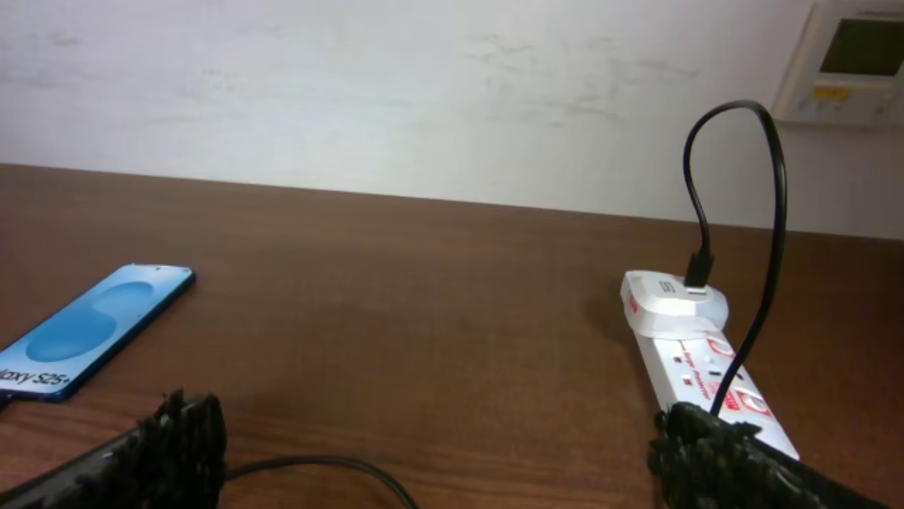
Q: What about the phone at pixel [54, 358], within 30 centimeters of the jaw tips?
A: no
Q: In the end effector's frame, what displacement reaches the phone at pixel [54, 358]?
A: 28.0 centimeters to the left, 13.0 centimeters down, 18.8 centimeters forward
